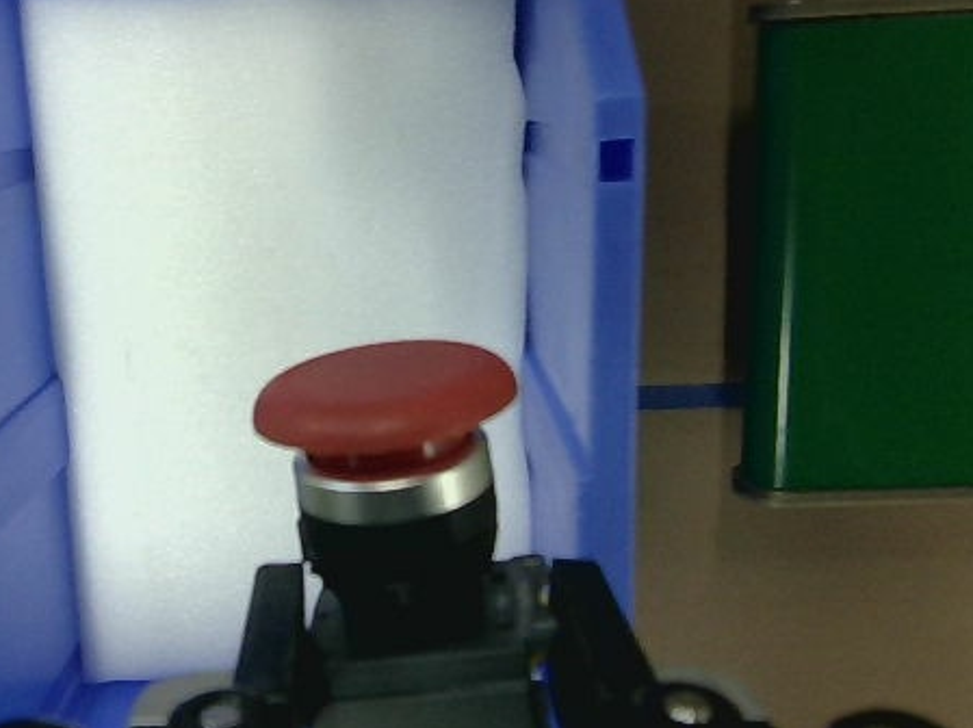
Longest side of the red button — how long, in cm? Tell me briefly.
Probably 3.4 centimeters.
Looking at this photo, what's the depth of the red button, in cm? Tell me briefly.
It's about 13.2 centimeters away.
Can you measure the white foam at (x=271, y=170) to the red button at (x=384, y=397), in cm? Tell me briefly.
It's about 22.8 centimeters.
